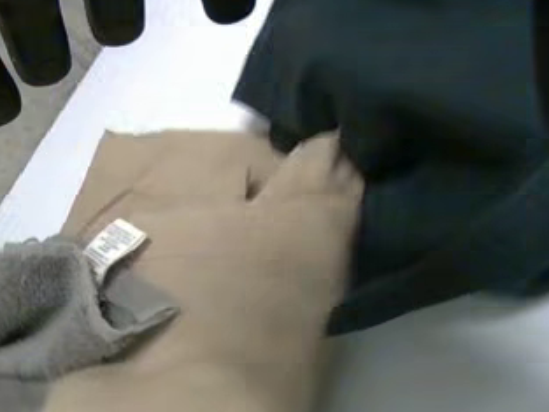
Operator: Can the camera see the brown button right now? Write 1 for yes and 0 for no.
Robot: 0
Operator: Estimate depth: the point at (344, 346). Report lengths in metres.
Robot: 0.277m
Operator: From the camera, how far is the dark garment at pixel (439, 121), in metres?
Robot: 0.283m
